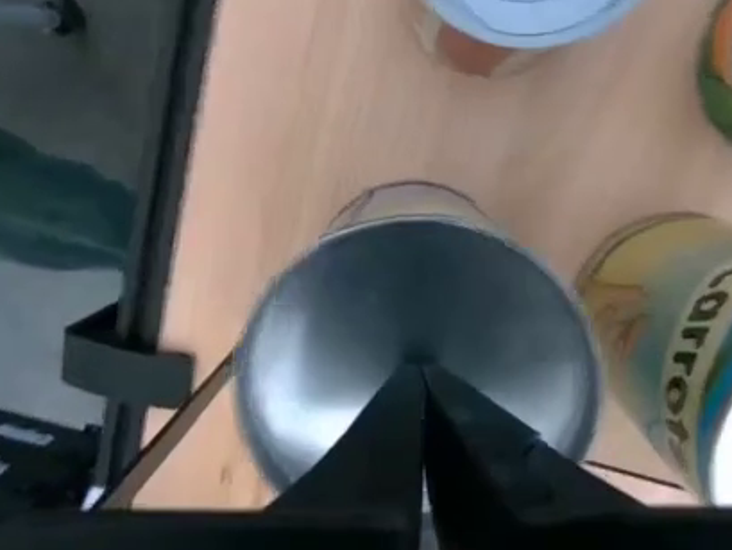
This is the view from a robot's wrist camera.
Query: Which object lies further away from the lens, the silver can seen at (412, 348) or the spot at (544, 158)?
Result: spot at (544, 158)
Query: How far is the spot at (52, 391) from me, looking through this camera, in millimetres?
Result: 1087
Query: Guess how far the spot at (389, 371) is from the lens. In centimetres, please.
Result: 10.9
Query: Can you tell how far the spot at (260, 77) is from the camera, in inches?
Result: 8.5
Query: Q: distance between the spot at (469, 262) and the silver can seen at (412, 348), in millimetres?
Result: 19
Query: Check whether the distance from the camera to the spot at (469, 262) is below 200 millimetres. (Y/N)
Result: Y.
